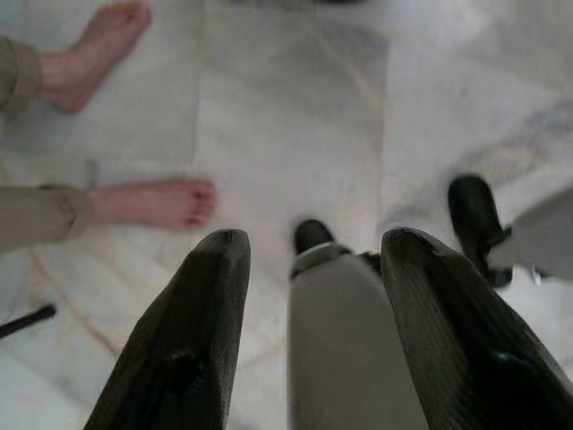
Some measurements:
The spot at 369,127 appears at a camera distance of 63.2 cm.
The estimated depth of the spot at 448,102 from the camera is 62.7 cm.
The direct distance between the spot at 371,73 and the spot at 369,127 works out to 9.3 cm.
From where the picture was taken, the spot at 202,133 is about 64.9 cm away.
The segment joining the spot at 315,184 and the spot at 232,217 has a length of 15.8 cm.
